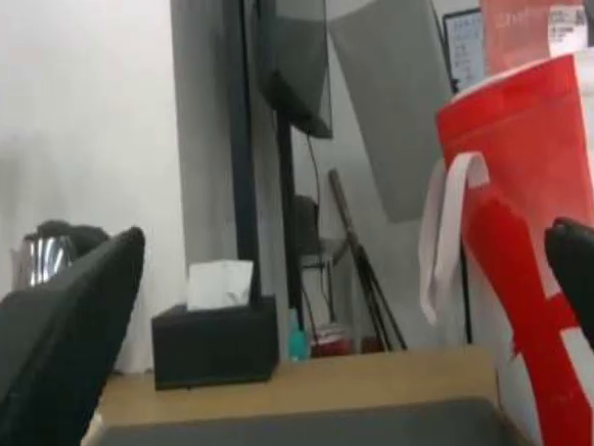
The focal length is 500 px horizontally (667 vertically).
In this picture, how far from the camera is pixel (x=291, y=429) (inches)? 25.7 inches.
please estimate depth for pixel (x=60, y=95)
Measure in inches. 39.9 inches.
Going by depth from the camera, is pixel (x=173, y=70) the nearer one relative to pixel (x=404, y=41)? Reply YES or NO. YES.
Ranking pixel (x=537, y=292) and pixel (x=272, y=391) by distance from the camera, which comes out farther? Pixel (x=272, y=391).
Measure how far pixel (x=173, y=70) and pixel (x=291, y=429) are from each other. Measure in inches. 22.7 inches.
